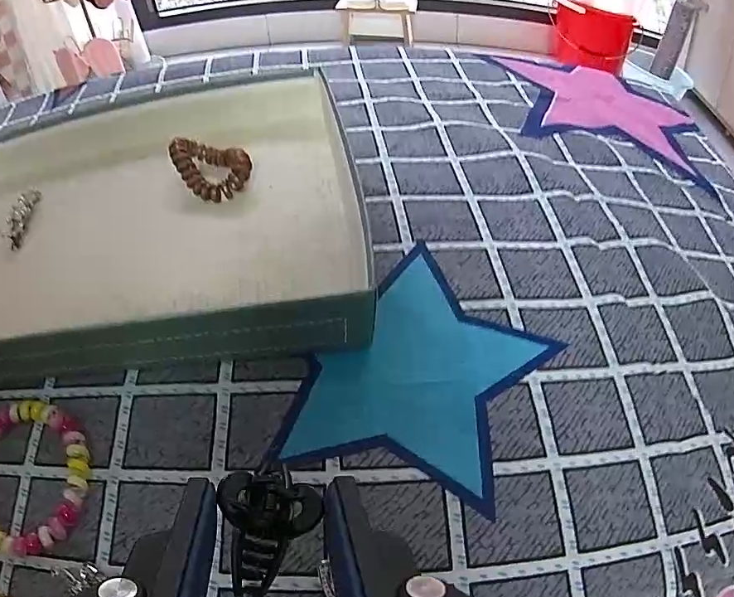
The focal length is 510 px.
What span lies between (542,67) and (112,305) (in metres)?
0.408

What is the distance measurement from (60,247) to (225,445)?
0.166 m

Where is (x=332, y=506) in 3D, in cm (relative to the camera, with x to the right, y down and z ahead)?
(-0.6, 4.2, 9.8)

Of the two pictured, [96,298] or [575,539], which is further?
[96,298]

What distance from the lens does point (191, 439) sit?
183mm

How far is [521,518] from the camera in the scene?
0.544ft

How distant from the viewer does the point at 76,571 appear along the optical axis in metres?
0.143

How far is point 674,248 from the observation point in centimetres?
26.4

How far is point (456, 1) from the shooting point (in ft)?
5.585

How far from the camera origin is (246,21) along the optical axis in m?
1.764

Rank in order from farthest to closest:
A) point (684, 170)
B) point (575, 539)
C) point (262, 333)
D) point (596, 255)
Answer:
point (684, 170), point (596, 255), point (262, 333), point (575, 539)

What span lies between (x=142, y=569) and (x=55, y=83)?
2.115 m

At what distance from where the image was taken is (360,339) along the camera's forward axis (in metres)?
0.207

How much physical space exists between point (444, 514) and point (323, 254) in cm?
13.4

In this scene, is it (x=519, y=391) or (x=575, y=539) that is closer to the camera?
(x=575, y=539)

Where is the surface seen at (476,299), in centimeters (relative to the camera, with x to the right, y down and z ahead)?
(5.1, 0.0, 23.2)

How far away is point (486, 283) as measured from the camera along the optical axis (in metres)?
0.240
